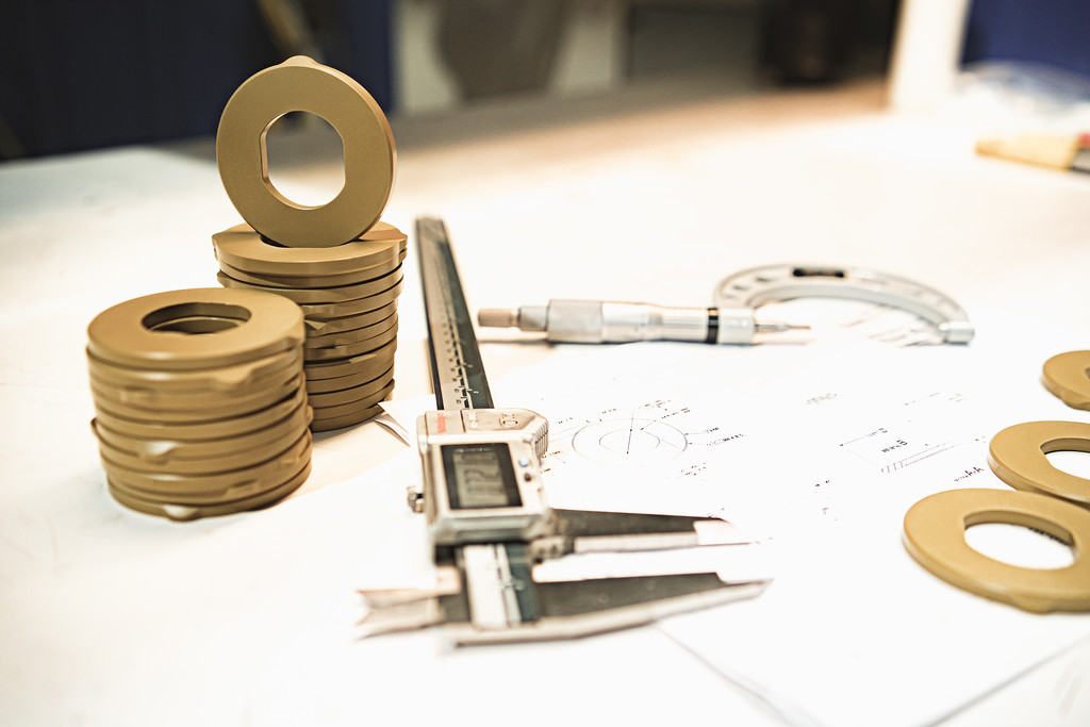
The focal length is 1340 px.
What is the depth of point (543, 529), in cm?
38.4
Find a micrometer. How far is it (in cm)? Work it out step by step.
Pixel: (730, 309)
Edges: (482, 321), (953, 300)
Apparent size = √((953 − 482)² + (321 − 300)²) = 471 px
Real size ≈ 18.4 cm
Distance from the camera = focal length × real size ÷ apparent size = 1340 × 18.4 ÷ 471 = 52.3 cm
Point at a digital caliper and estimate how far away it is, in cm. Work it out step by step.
Pixel: (519, 515)
Edges: (418, 221), (611, 630)
Apparent size = √((611 − 418)² + (630 − 221)²) = 452 px
Real size ≈ 12.9 cm
Distance from the camera = focal length × real size ÷ apparent size = 1340 × 12.9 ÷ 452 = 38.2 cm
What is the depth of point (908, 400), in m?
0.48
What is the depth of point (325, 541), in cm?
39.5
